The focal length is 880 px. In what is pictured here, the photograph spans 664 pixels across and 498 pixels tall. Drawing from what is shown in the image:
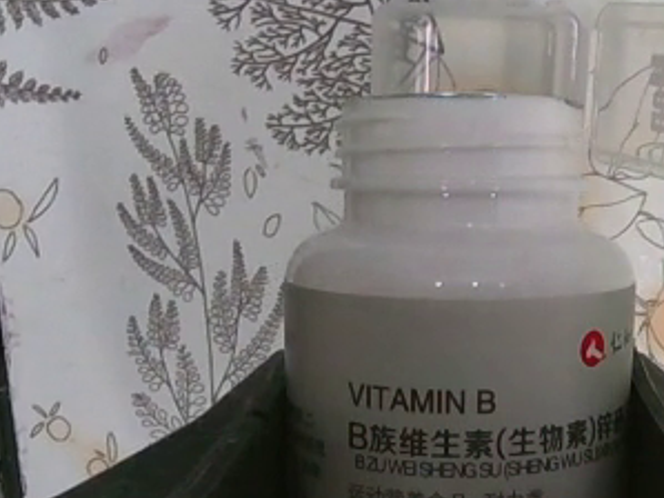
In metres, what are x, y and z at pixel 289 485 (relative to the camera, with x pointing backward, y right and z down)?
(-0.122, -0.005, 0.033)

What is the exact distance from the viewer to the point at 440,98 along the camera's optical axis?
10.8 centimetres

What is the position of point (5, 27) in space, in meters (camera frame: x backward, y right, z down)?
(-0.192, -0.066, -0.045)

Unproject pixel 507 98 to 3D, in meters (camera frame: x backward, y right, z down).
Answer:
(-0.107, 0.022, -0.019)

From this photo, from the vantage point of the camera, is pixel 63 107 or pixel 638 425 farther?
pixel 63 107

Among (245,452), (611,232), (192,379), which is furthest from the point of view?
(192,379)

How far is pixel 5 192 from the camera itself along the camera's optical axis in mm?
201

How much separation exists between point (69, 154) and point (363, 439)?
0.115 meters

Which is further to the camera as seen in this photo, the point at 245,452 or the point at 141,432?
the point at 141,432

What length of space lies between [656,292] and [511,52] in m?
0.061

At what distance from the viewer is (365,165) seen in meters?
0.113

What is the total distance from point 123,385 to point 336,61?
89mm

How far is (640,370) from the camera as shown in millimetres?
124

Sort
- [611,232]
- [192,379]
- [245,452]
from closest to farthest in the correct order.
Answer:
[245,452] → [611,232] → [192,379]

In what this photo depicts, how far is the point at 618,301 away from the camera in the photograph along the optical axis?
4.31 inches

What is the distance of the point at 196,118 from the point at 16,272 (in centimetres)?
5.4

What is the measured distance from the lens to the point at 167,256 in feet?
0.653

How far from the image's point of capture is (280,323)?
0.652 ft

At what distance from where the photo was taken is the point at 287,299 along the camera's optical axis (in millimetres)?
121

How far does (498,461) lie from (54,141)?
0.131 meters

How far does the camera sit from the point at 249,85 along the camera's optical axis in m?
0.187

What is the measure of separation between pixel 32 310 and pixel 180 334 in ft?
0.109
